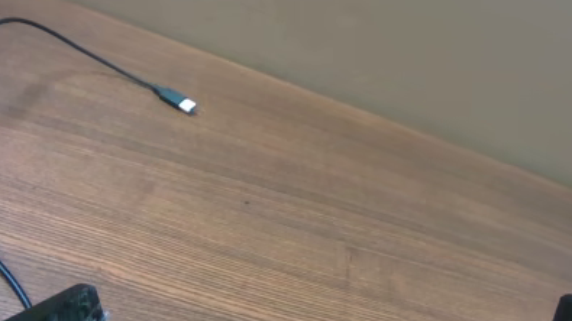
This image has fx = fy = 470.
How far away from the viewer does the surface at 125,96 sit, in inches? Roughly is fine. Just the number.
18
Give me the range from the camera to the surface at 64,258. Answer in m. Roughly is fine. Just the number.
0.30
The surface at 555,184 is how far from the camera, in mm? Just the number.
644
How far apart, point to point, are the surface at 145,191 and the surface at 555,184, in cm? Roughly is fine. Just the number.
57
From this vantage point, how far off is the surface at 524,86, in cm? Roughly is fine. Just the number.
60
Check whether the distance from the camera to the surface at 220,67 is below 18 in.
no
